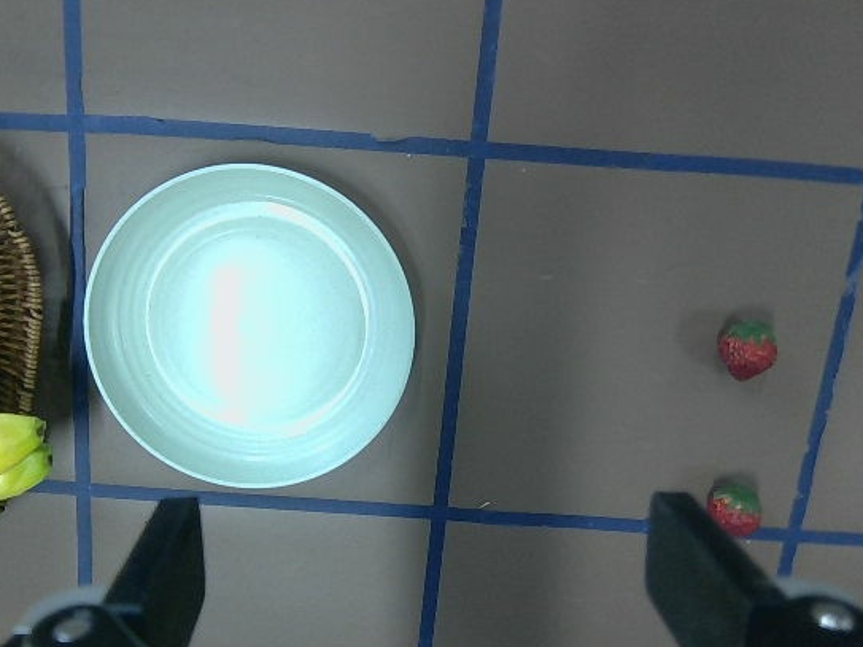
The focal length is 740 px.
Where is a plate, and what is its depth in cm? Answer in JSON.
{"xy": [247, 325], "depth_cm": 45.9}
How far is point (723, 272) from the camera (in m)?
0.456
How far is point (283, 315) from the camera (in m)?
0.458
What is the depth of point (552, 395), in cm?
47.6
